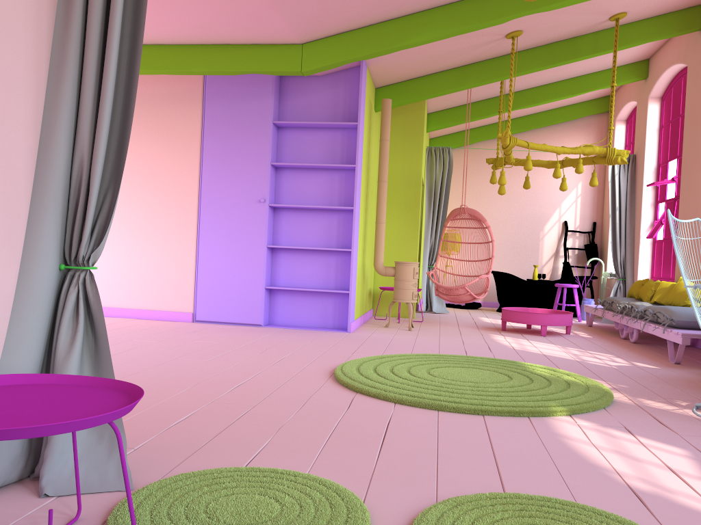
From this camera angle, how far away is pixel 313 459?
251 centimetres

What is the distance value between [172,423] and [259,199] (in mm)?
4256

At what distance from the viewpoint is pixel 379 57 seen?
685cm

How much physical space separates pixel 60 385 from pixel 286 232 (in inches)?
212

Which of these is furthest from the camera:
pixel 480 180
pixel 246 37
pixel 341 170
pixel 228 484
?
pixel 480 180

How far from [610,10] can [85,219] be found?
664 centimetres

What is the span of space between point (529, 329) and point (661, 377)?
319 centimetres

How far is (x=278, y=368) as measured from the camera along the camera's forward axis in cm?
447

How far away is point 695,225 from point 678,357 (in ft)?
7.93

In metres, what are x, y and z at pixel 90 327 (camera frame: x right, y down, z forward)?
(-1.00, 0.22, 2.34)

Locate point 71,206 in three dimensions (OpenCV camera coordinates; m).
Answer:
(-1.07, -0.24, 2.32)

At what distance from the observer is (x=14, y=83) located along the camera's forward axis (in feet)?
6.87

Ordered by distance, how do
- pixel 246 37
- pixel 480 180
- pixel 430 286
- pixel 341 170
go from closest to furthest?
pixel 246 37
pixel 341 170
pixel 430 286
pixel 480 180

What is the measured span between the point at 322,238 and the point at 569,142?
6758 millimetres

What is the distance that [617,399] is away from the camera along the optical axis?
3986 millimetres

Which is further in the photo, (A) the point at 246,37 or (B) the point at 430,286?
(B) the point at 430,286

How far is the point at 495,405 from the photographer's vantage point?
11.3 ft

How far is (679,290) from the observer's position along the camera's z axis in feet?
21.9

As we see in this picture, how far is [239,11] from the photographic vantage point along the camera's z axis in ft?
17.3

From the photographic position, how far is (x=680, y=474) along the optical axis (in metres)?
2.55

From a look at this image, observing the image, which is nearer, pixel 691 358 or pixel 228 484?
pixel 228 484

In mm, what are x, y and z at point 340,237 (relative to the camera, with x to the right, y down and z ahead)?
(-115, -370, 7016)

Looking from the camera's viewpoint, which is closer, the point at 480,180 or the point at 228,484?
the point at 228,484
